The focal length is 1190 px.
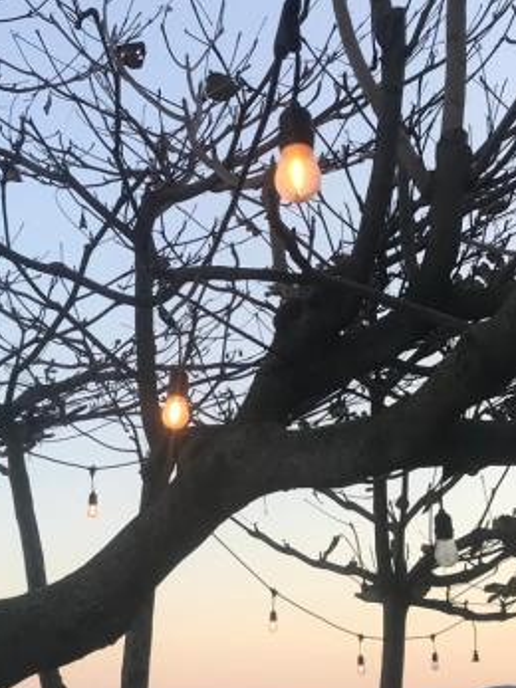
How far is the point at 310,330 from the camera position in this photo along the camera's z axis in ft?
14.7

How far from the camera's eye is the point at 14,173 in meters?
6.49

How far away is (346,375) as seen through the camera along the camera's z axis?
4710mm

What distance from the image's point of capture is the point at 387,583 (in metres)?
12.5

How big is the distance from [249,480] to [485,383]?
925 millimetres

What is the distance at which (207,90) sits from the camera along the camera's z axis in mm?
6387

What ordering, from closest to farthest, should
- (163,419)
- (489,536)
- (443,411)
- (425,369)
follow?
(443,411), (425,369), (163,419), (489,536)

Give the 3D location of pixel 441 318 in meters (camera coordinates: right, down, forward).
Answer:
(0.58, -0.08, 3.81)

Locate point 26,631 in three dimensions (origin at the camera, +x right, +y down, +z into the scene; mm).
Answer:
(-842, 1048, 4297)

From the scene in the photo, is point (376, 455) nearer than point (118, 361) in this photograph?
Yes

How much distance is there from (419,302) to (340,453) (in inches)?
26.1

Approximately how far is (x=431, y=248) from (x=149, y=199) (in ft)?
9.74

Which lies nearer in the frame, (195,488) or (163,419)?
(195,488)

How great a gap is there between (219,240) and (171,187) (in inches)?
72.7

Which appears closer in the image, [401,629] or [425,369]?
[425,369]

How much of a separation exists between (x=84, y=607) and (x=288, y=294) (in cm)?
148

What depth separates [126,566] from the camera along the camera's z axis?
4.31 meters

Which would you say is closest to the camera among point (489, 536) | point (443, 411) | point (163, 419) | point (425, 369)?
point (443, 411)

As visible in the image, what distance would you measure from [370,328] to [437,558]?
20.9 ft

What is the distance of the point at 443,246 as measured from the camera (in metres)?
4.28

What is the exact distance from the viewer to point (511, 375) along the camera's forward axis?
3.94 meters

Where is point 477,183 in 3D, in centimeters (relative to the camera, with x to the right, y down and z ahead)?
(96, -71, 531)

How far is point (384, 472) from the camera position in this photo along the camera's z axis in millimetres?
4200
